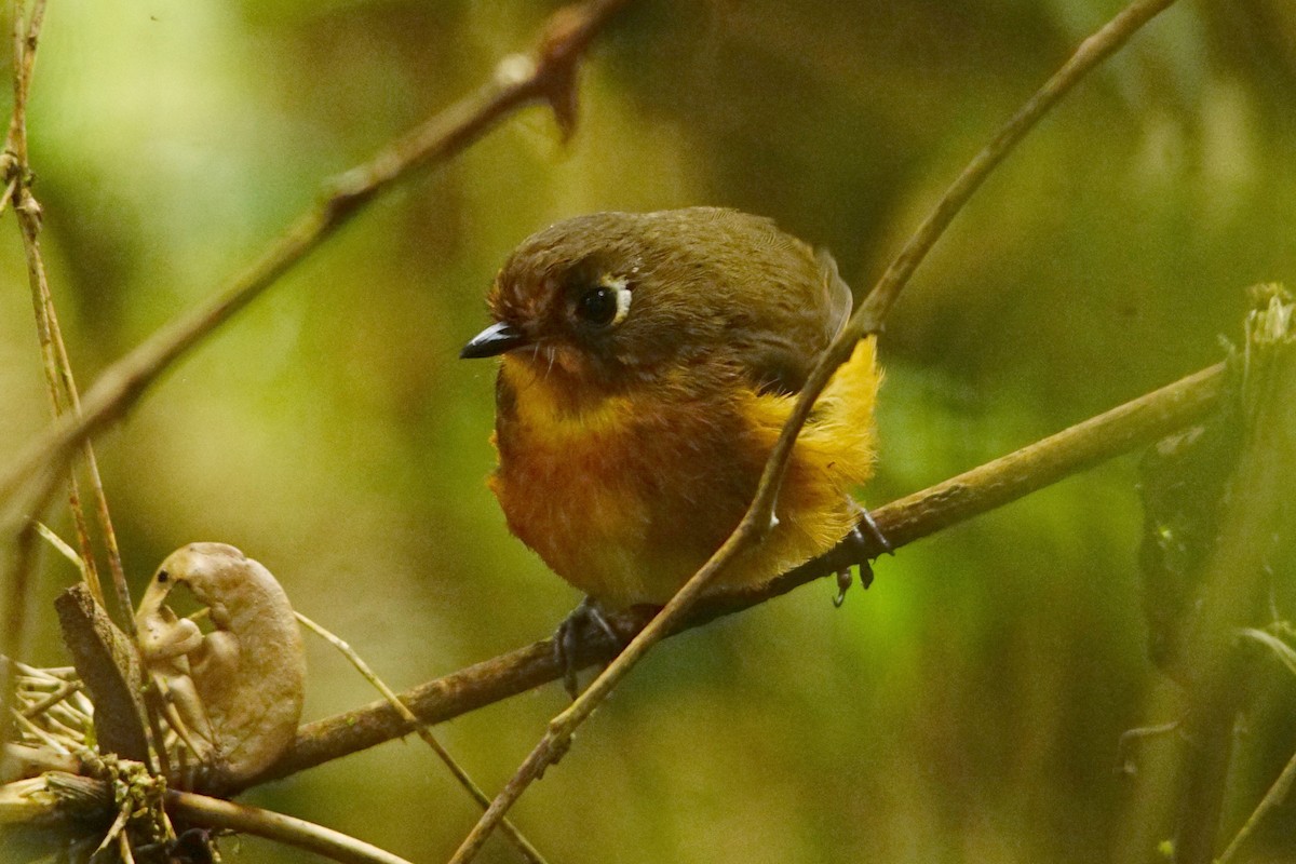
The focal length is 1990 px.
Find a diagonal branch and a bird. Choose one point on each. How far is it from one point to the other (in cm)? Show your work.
Diagonal branch: pixel (894, 527), depth ≈ 35.3 cm
Bird: pixel (670, 397), depth ≈ 37.8 cm
Difference across the image ≈ 4.6 cm
Depth difference = 37.8 - 35.3 = 2.5 cm
Straight-line distance = √(difference across the image² + depth difference²) = √(4.6² + 2.5²) = 5.2 cm
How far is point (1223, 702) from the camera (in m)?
0.330
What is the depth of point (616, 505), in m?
0.376
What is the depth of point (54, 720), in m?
0.331
